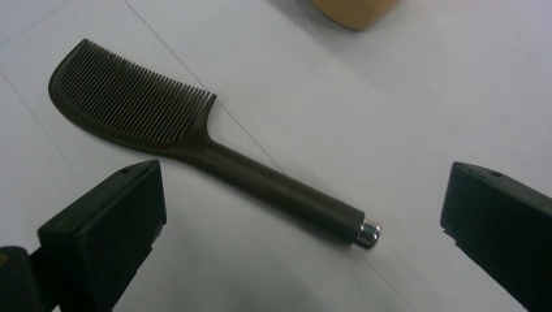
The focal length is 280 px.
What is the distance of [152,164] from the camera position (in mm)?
87

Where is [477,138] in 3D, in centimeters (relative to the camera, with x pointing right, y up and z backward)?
(11.9, 1.0, -16.6)

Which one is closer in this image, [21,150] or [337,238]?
[337,238]

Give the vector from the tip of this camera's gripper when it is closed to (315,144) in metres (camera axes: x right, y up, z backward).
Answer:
(0.015, 0.013, -0.055)

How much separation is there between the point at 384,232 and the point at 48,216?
0.621ft

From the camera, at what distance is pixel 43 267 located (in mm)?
57

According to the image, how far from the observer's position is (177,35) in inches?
7.44

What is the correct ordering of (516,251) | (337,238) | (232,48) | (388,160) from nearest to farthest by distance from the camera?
1. (516,251)
2. (337,238)
3. (388,160)
4. (232,48)

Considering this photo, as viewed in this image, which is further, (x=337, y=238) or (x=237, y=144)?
(x=237, y=144)

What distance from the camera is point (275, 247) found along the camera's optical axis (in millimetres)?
153

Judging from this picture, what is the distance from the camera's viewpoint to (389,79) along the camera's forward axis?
0.579 ft

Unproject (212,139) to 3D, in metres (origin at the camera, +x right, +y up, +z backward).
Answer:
(-0.035, 0.009, -0.158)

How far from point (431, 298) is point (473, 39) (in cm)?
16.1

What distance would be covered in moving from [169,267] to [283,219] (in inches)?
2.61

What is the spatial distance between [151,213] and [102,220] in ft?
0.07

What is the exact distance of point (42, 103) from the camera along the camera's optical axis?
0.586ft

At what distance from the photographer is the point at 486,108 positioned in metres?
0.17

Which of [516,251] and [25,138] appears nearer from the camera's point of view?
[516,251]

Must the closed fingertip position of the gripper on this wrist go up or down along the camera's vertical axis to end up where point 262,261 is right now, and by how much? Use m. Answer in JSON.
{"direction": "down", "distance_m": 0.051}

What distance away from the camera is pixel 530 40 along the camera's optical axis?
0.18 m

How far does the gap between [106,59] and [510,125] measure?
0.26 m

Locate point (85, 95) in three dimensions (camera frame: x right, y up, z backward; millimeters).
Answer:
(-119, 38, -175)

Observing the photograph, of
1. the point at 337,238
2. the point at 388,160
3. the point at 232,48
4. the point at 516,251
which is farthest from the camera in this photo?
the point at 232,48

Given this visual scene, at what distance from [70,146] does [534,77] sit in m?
0.29

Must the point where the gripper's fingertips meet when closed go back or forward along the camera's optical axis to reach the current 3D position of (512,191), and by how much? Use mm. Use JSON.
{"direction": "back", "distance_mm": 41}

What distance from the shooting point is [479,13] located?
187mm

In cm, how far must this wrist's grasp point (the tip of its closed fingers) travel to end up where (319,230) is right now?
4.6
